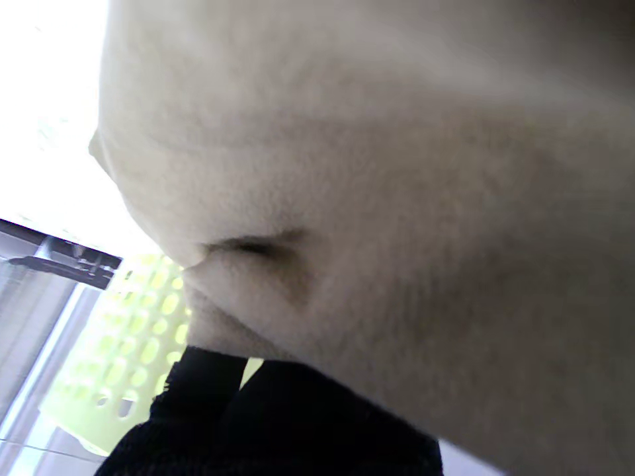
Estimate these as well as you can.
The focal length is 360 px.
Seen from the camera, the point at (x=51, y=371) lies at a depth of 43.1 cm.
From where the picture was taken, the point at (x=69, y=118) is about 22.2 cm away.
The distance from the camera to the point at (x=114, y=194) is 30.7 cm.
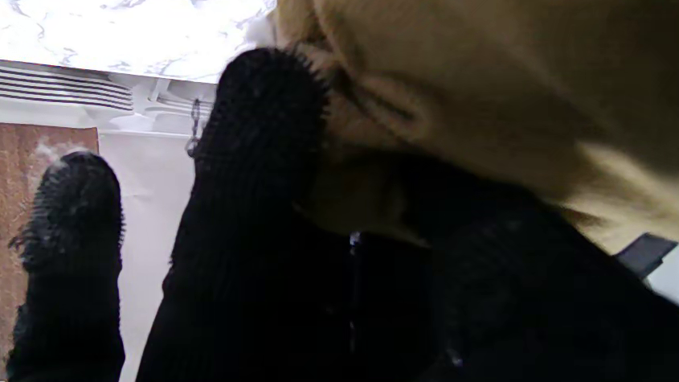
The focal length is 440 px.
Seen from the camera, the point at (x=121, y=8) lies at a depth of 28.6 cm.
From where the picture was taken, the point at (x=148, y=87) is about 53.3 cm away.
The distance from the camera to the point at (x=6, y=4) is 25.0 cm.
